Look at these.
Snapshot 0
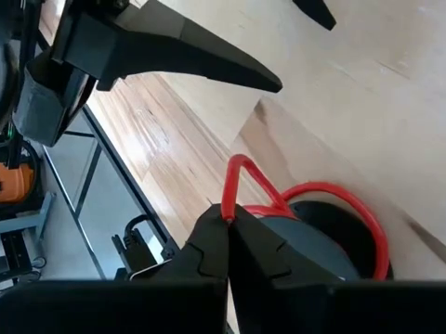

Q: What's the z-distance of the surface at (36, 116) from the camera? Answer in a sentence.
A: I'd estimate 119 mm.
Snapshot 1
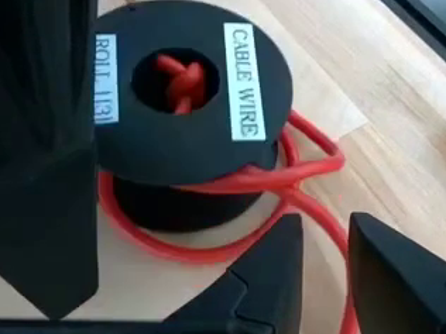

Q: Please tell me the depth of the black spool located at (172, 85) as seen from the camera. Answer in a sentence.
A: It's 138 mm away.
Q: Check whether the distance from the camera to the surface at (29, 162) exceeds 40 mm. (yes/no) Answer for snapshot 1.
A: yes
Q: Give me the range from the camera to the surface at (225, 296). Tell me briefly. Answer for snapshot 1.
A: About 66 mm from the camera.
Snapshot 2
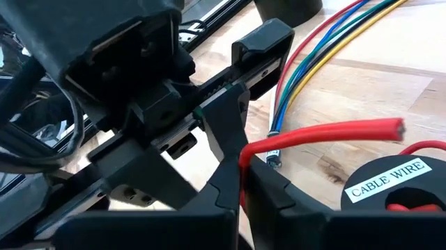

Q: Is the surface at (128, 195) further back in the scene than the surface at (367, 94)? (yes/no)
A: no
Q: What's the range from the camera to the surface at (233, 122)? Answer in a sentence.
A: I'd estimate 121 mm.
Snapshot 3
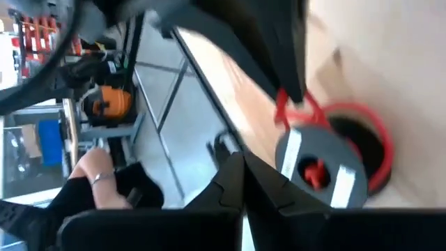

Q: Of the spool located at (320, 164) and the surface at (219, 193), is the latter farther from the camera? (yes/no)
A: no
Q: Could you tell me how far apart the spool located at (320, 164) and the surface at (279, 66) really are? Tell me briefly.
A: Roughly 75 mm.
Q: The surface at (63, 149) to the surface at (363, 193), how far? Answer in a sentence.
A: It comes to 3308 mm.
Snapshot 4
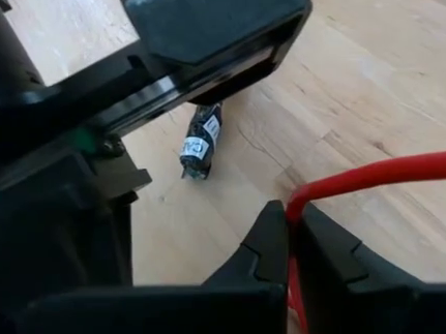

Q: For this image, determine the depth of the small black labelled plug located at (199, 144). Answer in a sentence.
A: It's roughly 148 mm from the lens.
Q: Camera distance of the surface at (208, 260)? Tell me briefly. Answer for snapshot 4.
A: Roughly 145 mm from the viewpoint.
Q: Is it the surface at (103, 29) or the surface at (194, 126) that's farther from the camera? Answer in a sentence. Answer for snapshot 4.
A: That's the surface at (103, 29).
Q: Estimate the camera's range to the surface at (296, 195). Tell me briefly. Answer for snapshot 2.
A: 65 mm.
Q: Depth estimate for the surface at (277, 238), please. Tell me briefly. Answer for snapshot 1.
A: Depth: 88 mm.
